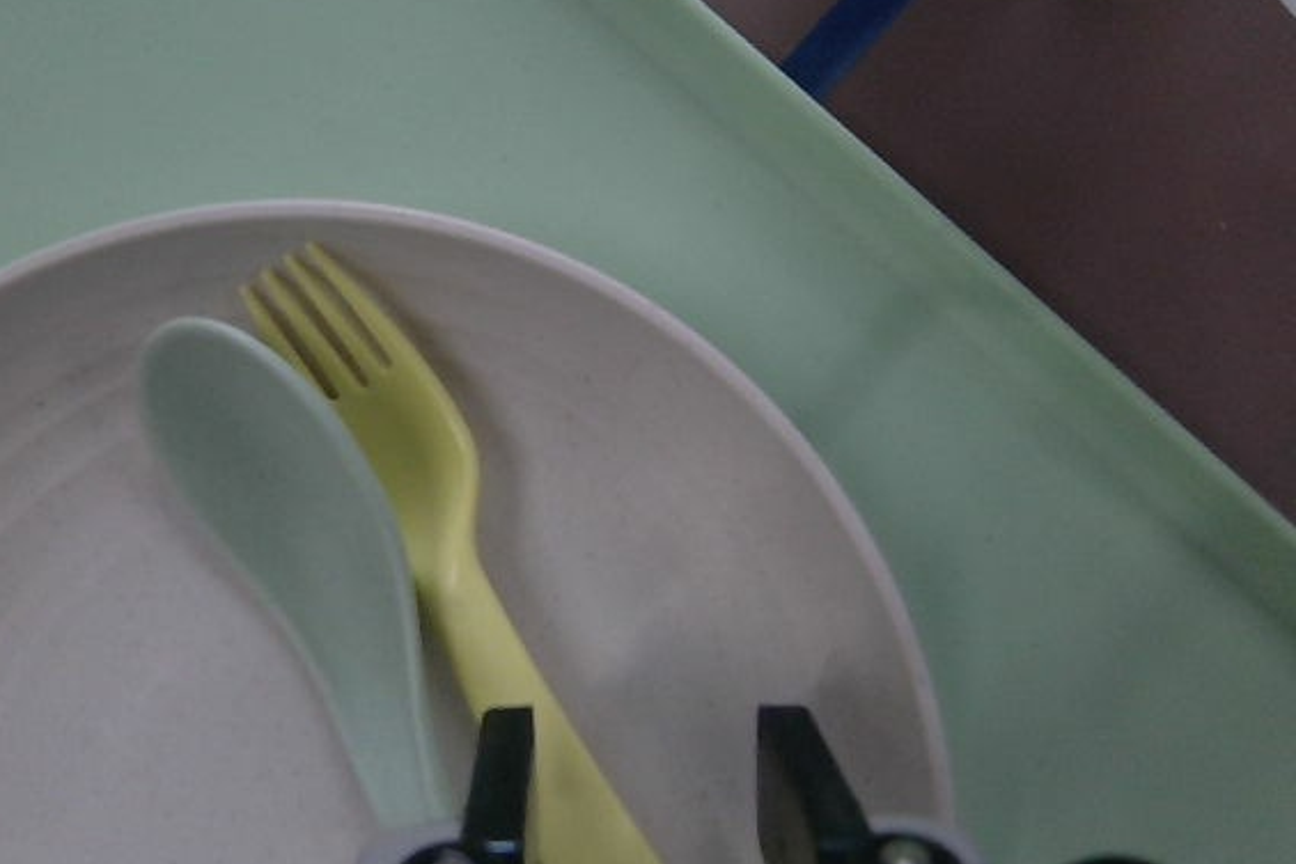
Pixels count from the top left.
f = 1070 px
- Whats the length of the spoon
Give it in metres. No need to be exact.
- 0.08 metres.
